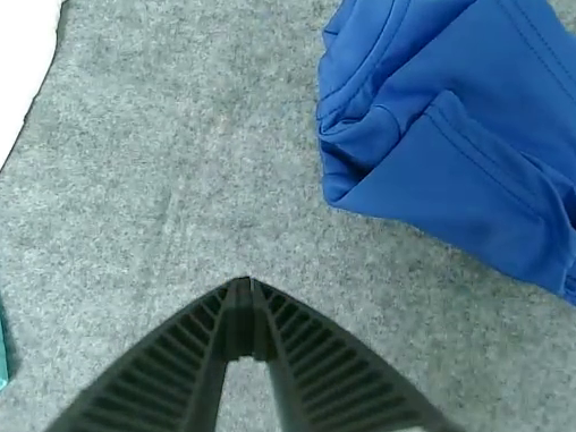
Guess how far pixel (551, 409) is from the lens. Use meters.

The distance between the lens and pixel (551, 409) is 0.285 m.

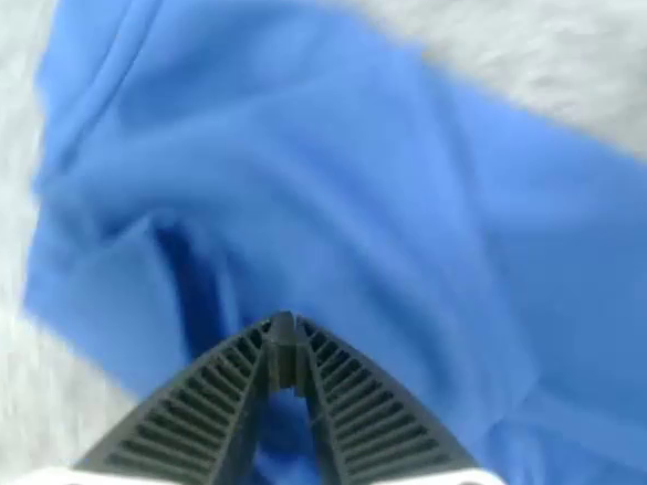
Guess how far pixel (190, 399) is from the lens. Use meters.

The distance between the lens and pixel (190, 399) is 0.093 m.

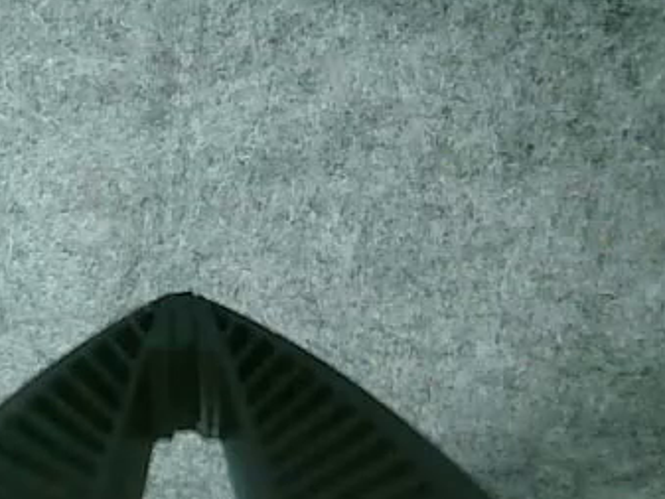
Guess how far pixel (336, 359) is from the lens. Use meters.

The distance between the lens and pixel (336, 359) is 0.235 m.

